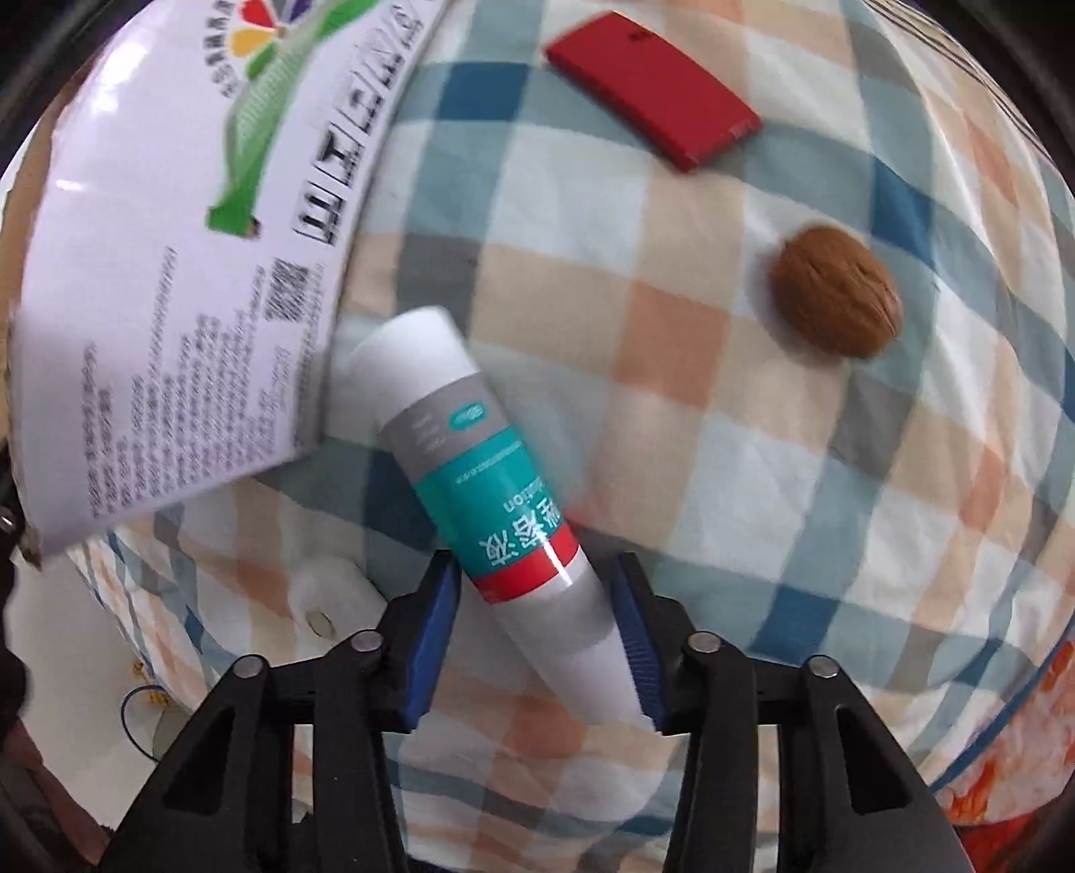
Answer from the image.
The white tube at pixel column 438, row 414 stays put; if you carried the walnut at pixel column 834, row 292 there, would you move it right or left across the image?
A: left
B: right
Answer: A
If the fingers spread to 1 cm, is the white tube at pixel column 438, row 414 narrow enough for them?
A: No
B: Yes
Answer: A
